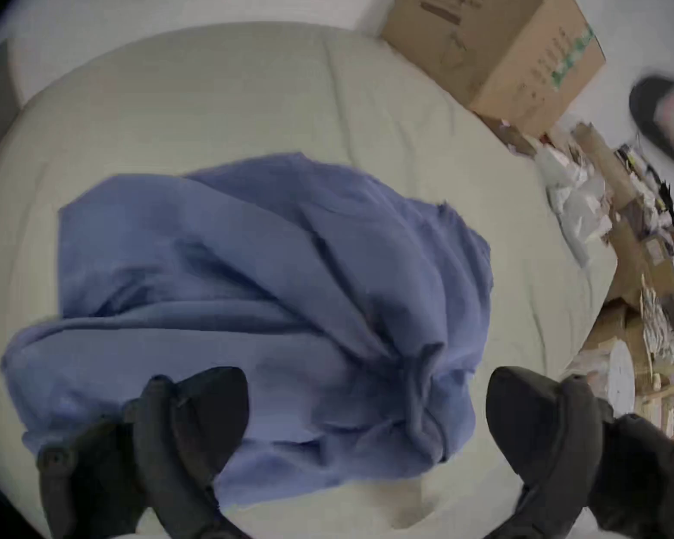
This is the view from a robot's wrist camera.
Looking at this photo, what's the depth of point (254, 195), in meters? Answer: 0.217 m.
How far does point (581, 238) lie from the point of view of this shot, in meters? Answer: 0.357 m.
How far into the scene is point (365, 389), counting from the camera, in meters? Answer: 0.174 m.
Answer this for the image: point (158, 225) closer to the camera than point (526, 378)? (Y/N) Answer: N.
